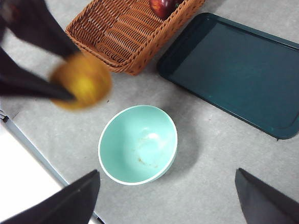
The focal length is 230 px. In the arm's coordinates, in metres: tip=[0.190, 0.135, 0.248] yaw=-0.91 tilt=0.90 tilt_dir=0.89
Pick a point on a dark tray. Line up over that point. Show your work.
Dark tray: pixel (245, 71)
Spot straight below the gripper: (213, 219)
Offset right in the image ≈ 0.076 m
Offset up in the image ≈ 0.230 m
Image right, in the arm's axes = (cos(yaw), sin(yaw)) = (cos(-0.91), sin(-0.91)) = (0.614, -0.790)
Image up, in the arm's axes = (-sin(yaw), cos(yaw)) = (0.790, 0.614)
Move = offset right * image right + offset up * image up = 0.076 * (0.614, -0.790) + 0.230 * (0.790, 0.614) = (0.228, 0.081) m
Goal = tip + move = (0.190, 0.135) + (0.228, 0.081) = (0.418, 0.216) m
Length of the move = sqrt(0.228^2 + 0.081^2) = 0.242 m
Already lined up (within 0.02 m)? 0.242 >= 0.02, so no
